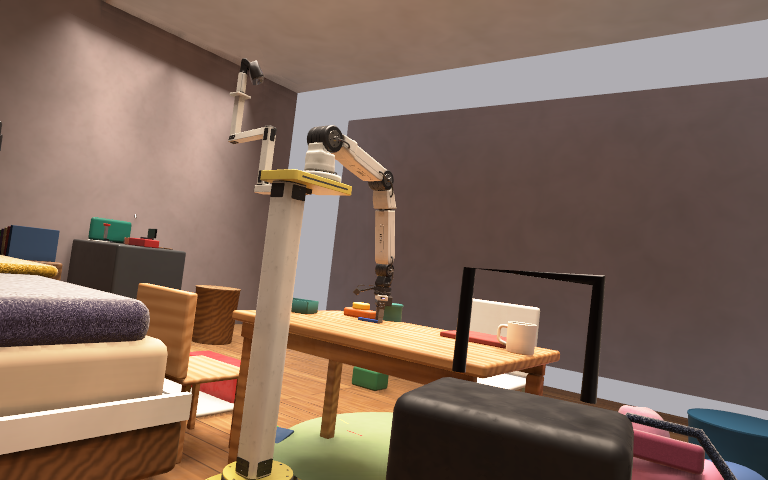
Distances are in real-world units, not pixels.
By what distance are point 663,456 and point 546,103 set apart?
466.0 cm

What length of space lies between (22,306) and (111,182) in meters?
3.421

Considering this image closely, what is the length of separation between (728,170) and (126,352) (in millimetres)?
4745

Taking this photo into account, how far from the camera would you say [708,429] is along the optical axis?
229.8 centimetres

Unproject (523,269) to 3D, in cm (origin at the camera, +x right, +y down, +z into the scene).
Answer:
(143.7, 30.4, 534.0)

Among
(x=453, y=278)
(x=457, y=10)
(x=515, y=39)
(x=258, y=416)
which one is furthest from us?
(x=453, y=278)

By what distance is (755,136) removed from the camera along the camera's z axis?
14.109ft

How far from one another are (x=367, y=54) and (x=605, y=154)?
2.456 metres

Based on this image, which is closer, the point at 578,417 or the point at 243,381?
the point at 578,417

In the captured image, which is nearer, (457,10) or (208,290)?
(457,10)

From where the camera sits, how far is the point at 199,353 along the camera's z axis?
9.249 ft

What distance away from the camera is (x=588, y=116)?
201.81 inches

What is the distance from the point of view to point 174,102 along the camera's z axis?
189.34 inches

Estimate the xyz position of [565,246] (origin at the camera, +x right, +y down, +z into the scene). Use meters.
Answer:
(1.791, 0.064, 5.115)

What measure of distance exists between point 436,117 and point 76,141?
3756 millimetres

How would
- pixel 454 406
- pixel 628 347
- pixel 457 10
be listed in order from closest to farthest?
pixel 454 406, pixel 457 10, pixel 628 347

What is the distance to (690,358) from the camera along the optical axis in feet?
14.413

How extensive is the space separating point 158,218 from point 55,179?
904 millimetres

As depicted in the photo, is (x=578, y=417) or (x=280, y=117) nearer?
(x=578, y=417)

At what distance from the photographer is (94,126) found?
425.7 centimetres

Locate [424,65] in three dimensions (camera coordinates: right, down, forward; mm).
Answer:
(376, -1622, 4815)

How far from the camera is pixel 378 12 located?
3.919 meters

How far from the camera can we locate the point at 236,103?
6.534 feet
